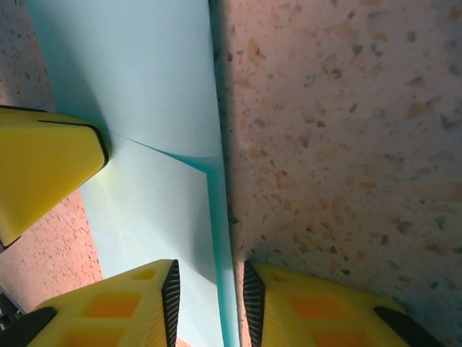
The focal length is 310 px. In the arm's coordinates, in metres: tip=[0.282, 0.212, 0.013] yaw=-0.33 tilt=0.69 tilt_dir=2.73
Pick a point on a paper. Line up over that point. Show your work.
Paper: at (123, 31)
Where the gripper would land: (225, 263)
Gap right in the picture ≈ -0.037 m
Gap up in the picture ≈ 0.068 m
Picture right, in the arm's axes = (cos(yaw), sin(yaw)) = (cos(-0.33), sin(-0.33)) = (0.946, -0.324)
Picture up, in the arm's axes = (-sin(yaw), cos(yaw)) = (0.324, 0.946)
Move = gap right · picture right + gap up · picture up = -0.037 · (0.946, -0.324) + 0.068 · (0.324, 0.946) = (-0.013, 0.076) m
Target = tip + move = (0.282, 0.212) + (-0.013, 0.076) = (0.269, 0.288) m
Length of the move = √((-0.013)² + 0.076²) = 0.077 m
Already lined up (within 0.02 m)? 0.077 ≥ 0.02, so no
